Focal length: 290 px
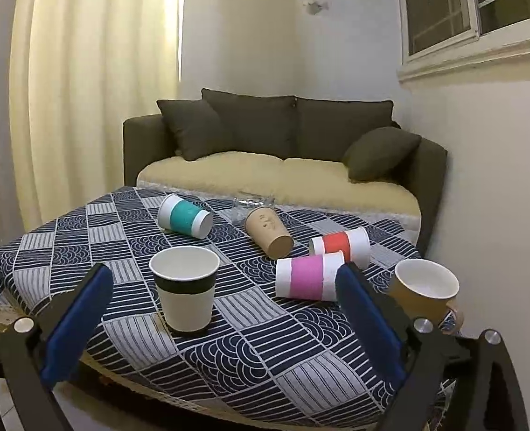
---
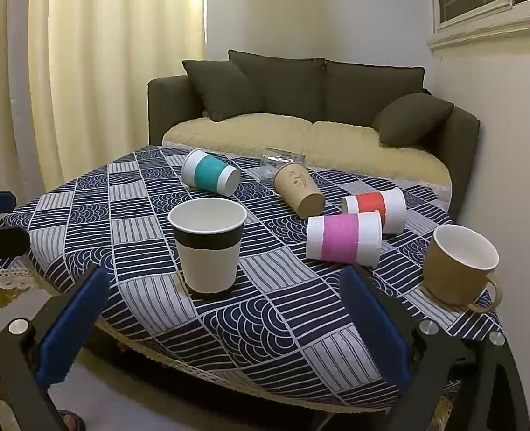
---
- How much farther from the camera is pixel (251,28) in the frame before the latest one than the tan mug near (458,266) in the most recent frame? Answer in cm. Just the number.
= 119.3
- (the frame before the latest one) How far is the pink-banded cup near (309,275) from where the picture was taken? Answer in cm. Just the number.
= 36.9
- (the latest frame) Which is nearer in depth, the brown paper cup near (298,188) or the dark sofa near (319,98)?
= brown paper cup
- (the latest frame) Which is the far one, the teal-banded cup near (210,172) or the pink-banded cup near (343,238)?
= teal-banded cup
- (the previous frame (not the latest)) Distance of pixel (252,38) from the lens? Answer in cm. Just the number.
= 148.0
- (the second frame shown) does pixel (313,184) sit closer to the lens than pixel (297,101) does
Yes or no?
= Yes.
